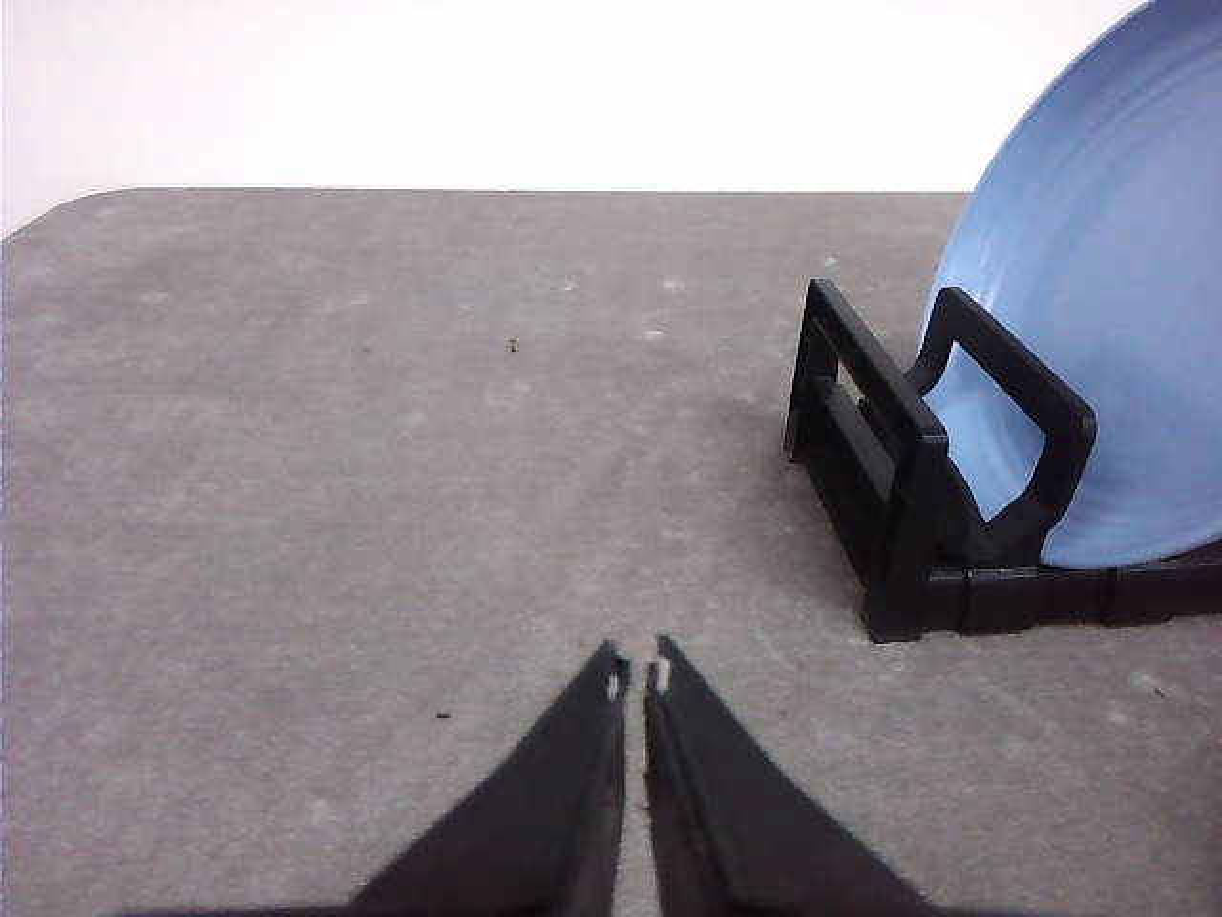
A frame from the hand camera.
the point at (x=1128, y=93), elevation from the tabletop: 144 mm
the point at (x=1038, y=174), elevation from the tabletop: 109 mm
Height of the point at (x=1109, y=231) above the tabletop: 99 mm
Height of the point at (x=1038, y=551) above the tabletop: 29 mm
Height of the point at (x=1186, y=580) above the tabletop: 17 mm
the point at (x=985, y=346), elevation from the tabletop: 71 mm
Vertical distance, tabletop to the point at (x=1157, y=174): 122 mm
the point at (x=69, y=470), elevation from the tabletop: 0 mm
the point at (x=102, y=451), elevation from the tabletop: 0 mm
